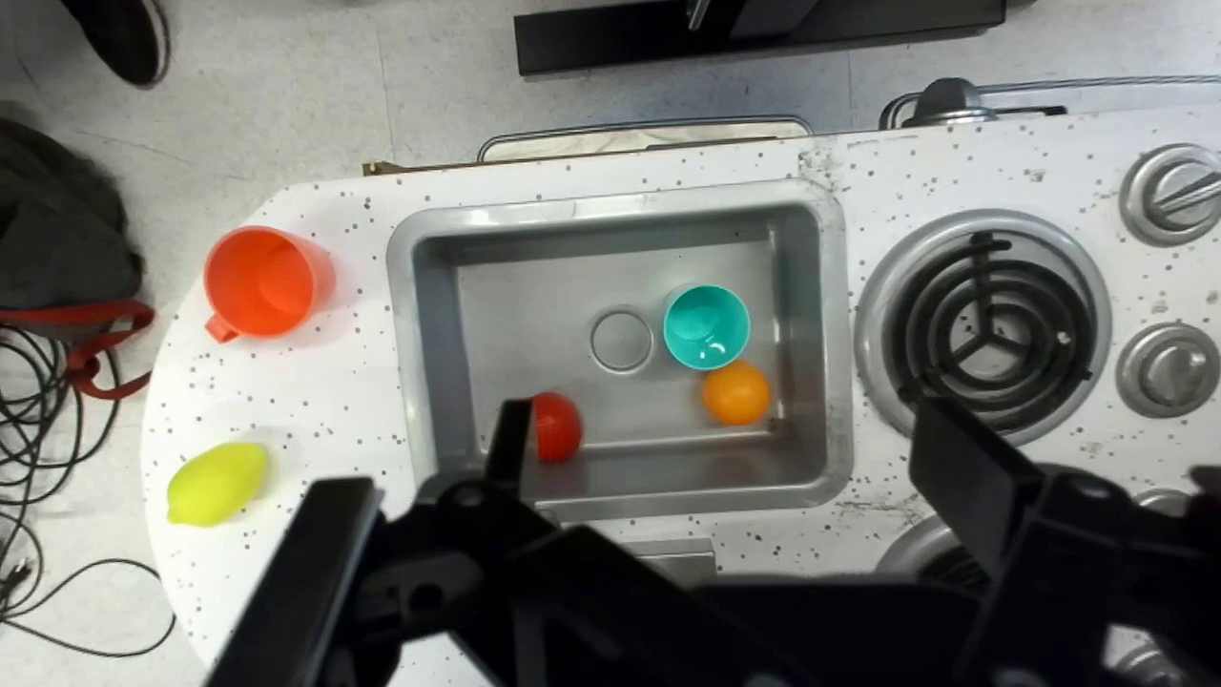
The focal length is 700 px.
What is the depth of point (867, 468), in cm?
39.1
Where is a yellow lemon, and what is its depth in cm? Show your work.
Location: (216, 485)
Edges: (218, 446), (218, 525)
Span in pixels = 525 - 446 = 79 px
Physical span ≈ 4.3 cm
Depth = focal length · physical span / span in pixels = 700 · 4.3 / 79 = 38.1 cm
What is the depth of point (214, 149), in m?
0.903
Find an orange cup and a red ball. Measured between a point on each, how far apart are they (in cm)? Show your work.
Orange cup: at (256, 284), depth ≈ 38.8 cm
Red ball: at (556, 427), depth ≈ 43.2 cm
Difference across the image ≈ 18.4 cm
Depth difference = 43.2 - 38.8 = 4.4 cm
Total distance = √(difference across the image² + depth difference²) = √(18.4² + 4.4²) = 18.9 cm
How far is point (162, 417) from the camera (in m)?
0.412
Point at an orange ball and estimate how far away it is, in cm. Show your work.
Location: (737, 392)
Edges: (702, 393), (771, 393)
Span in pixels = 771 - 702 = 69 px
Physical span ≈ 4.1 cm
Depth = focal length · physical span / span in pixels = 700 · 4.1 / 69 = 41.6 cm
